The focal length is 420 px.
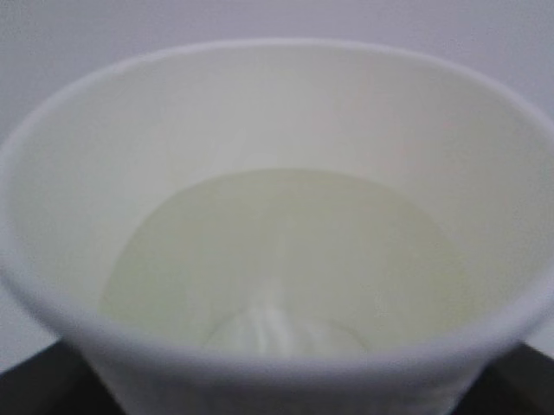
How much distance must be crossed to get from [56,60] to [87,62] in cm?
2.0

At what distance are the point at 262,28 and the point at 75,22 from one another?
126 mm

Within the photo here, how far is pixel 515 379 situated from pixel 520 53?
358 millimetres

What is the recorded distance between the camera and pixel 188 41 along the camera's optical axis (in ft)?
0.995

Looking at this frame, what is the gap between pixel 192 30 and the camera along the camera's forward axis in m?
0.301

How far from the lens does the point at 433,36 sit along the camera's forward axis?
0.331m

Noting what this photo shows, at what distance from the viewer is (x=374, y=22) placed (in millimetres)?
320

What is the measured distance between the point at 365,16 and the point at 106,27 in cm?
18.5

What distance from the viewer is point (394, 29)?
1.065ft

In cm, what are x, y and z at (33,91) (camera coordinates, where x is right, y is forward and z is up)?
(-17.2, 30.4, 7.3)

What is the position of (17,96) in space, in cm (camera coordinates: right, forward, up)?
(-18.3, 30.4, 6.9)

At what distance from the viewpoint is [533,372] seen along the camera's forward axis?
0.232 feet

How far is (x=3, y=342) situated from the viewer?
0.238 metres

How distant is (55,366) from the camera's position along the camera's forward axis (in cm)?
7.1

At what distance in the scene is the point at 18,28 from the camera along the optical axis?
28.3 centimetres

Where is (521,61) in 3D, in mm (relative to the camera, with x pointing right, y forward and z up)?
(204, 359, 110)
